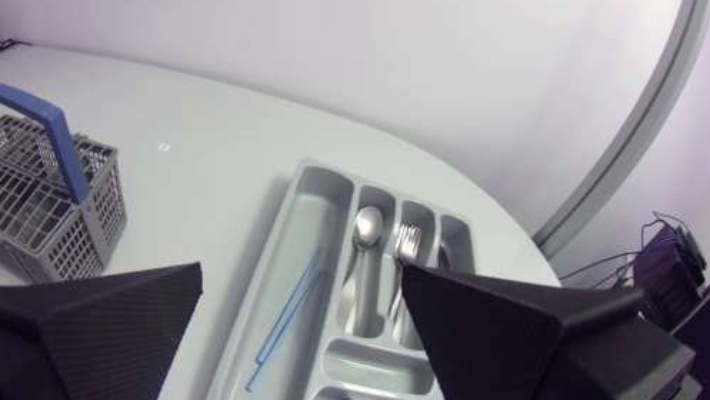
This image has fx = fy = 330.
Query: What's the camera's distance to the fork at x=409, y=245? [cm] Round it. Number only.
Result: 47
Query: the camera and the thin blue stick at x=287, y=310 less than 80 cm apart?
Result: yep
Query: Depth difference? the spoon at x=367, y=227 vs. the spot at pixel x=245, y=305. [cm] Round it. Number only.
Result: 17
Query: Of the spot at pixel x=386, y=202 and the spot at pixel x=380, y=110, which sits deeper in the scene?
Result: spot at pixel x=380, y=110
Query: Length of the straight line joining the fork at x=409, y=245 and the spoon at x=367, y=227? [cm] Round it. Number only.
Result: 7
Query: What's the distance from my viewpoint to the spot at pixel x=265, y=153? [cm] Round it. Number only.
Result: 52
